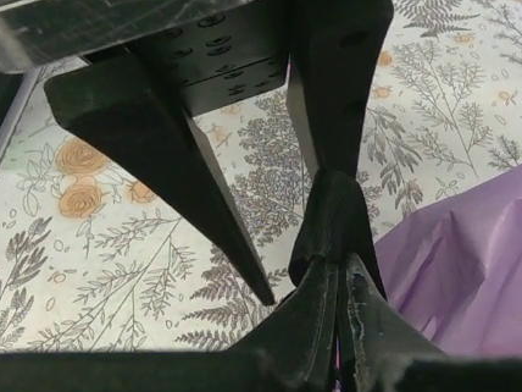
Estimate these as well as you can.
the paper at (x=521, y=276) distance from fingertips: 9 cm
